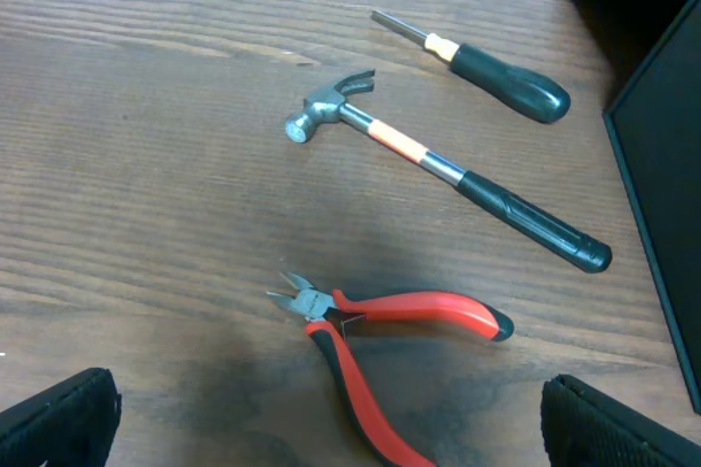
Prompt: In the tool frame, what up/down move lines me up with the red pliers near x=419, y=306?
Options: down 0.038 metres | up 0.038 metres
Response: down 0.038 metres

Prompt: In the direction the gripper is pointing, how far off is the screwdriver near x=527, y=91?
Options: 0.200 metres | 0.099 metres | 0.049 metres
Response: 0.200 metres

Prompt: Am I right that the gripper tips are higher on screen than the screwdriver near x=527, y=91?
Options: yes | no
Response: no

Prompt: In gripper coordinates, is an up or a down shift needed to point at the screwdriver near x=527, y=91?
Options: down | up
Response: up

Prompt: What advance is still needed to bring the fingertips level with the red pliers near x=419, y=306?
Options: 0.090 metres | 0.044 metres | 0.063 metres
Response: 0.090 metres

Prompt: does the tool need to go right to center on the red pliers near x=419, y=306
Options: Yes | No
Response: Yes

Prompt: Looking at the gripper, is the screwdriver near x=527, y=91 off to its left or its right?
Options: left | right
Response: right

